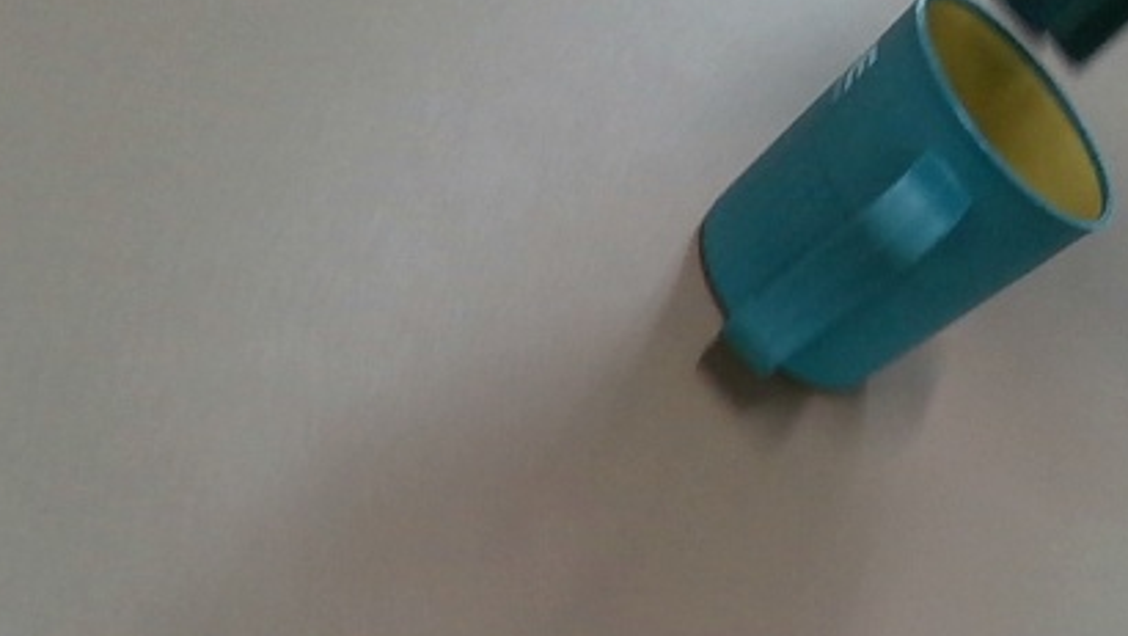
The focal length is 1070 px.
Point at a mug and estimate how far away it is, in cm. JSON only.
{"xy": [939, 172], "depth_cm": 26.5}
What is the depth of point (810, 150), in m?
0.297
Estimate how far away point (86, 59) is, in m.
0.221
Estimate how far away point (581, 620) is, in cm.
23.7
